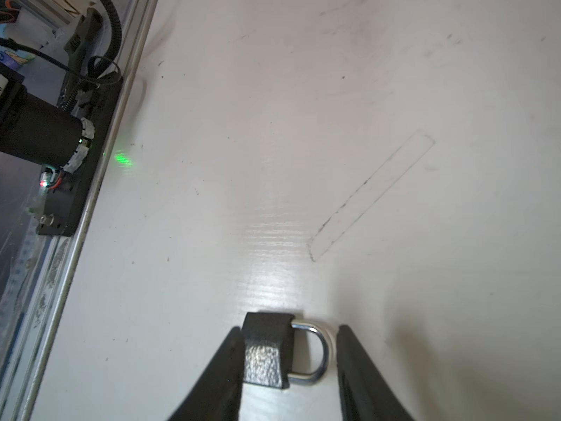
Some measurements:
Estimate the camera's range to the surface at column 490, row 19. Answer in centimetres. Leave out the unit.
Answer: 12.4
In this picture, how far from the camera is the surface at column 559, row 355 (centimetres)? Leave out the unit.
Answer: 8.4
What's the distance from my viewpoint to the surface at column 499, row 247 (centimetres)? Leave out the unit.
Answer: 10.0
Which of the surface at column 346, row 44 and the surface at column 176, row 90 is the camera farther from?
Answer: surface at column 176, row 90
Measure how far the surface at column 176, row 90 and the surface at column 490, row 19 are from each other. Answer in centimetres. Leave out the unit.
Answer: 26.2
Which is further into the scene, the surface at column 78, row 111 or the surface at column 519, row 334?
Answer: surface at column 78, row 111
